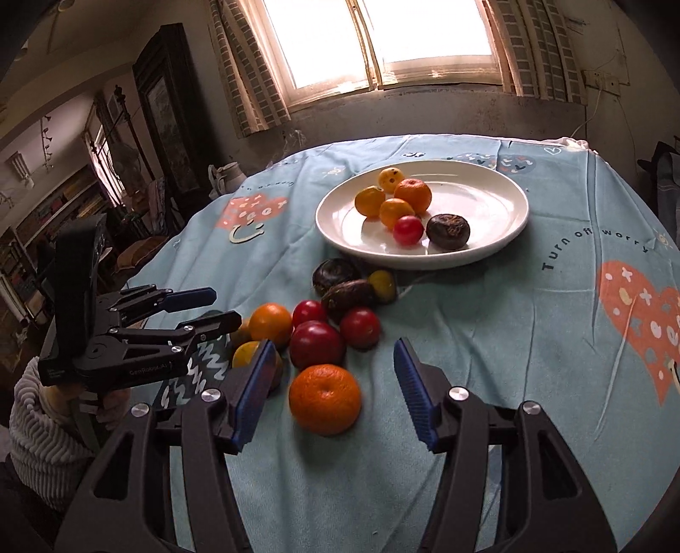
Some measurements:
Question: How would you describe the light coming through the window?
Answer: Very bright and overexposed.

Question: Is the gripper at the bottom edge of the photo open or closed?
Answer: The gripper is open, with its two jaws apart.

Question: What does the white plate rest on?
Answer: A light blue tablecloth.

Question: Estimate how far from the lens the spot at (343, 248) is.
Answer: approx. 23.7 centimetres

